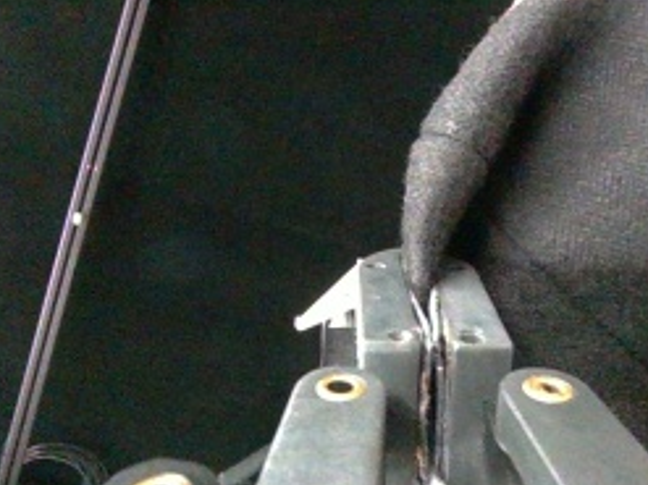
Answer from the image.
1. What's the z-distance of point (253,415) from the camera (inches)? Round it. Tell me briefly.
Along the camera's viewing axis, point (253,415) is 57 inches out.
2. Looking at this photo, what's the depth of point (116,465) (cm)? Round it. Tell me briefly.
The range from the camera to point (116,465) is 139 centimetres.
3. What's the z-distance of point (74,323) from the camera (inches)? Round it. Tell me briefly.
The distance from the camera to point (74,323) is 50 inches.
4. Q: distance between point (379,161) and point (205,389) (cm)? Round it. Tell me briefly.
Going straight from point (379,161) to point (205,389) covers 70 centimetres.
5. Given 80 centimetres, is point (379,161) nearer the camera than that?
no
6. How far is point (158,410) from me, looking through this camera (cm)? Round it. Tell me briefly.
Seen from the camera, point (158,410) lies at a depth of 139 centimetres.
